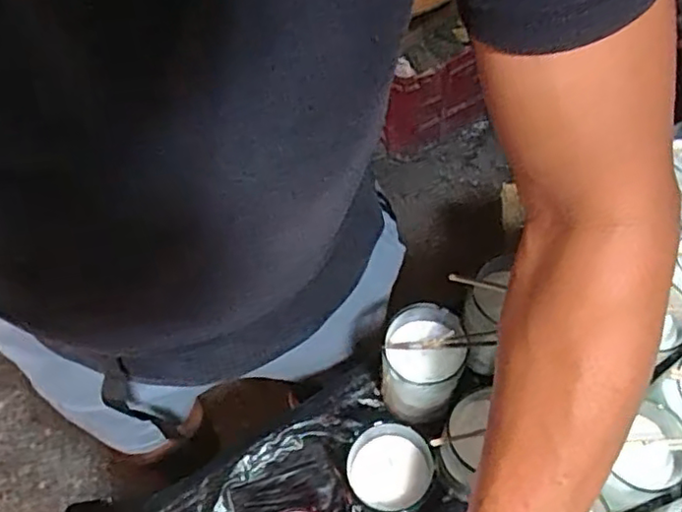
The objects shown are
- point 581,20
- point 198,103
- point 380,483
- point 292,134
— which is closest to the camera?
point 581,20

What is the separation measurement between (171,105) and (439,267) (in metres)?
1.25

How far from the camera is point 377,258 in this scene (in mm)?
586

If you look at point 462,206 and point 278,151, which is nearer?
point 278,151

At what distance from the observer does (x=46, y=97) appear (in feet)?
0.85

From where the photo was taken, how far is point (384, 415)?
0.58 m

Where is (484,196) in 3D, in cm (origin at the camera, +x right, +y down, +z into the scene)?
(34.8, -14.3, 150.0)

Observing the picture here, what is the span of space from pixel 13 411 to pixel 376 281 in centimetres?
105.6

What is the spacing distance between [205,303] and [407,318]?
0.576 ft

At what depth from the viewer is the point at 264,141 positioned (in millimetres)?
299

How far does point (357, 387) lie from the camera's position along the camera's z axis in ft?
1.94

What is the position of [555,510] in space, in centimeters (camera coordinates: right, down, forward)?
(11.2, 13.2, 31.3)

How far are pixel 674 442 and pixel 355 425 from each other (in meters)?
0.27

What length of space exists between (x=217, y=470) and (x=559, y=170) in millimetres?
415

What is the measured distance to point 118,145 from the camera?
0.28 meters

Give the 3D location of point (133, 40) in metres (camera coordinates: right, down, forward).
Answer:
(-0.077, -0.081, 0.248)

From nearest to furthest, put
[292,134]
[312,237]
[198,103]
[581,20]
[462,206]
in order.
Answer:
1. [581,20]
2. [198,103]
3. [292,134]
4. [312,237]
5. [462,206]

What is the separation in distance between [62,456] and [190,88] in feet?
4.06

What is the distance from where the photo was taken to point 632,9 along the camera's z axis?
9.68 inches

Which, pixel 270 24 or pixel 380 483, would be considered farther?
pixel 380 483

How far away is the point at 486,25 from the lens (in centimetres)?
25.9

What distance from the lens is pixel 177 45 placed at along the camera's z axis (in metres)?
0.25
